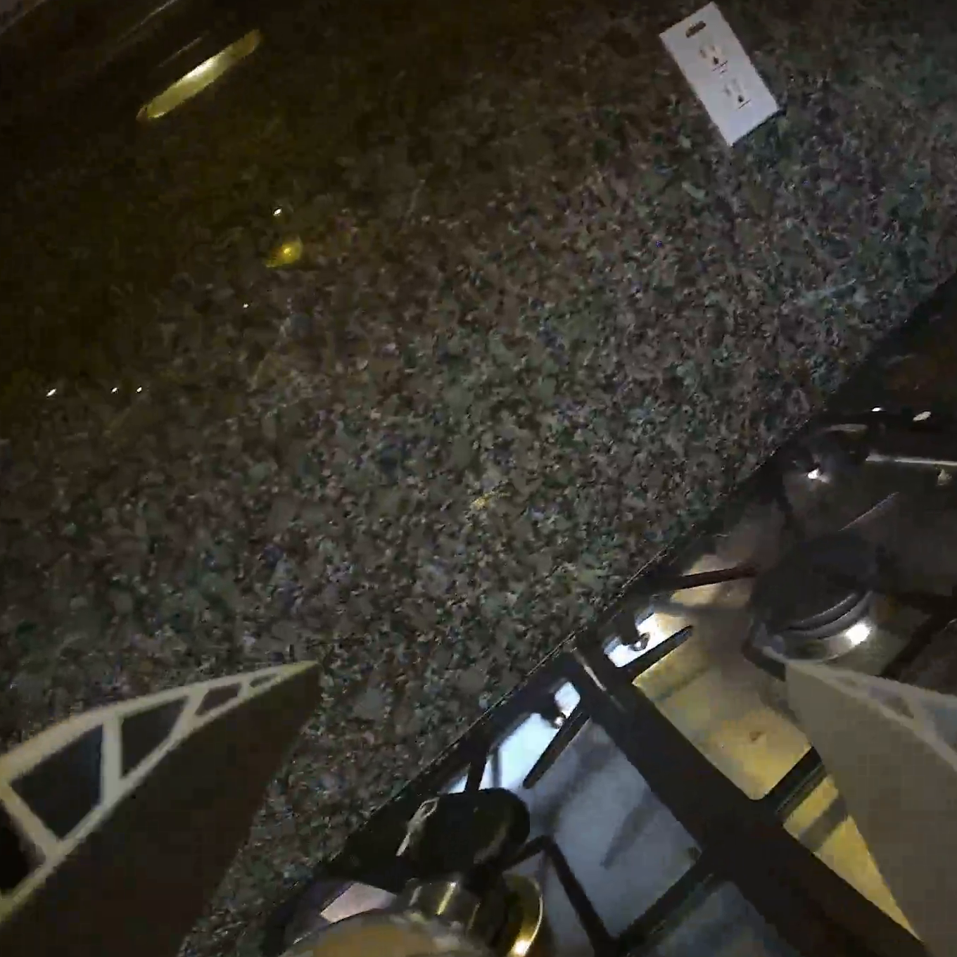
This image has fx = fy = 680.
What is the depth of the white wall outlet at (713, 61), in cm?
58.5
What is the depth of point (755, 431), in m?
0.628
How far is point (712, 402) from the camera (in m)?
0.609
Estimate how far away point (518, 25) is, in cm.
50.7
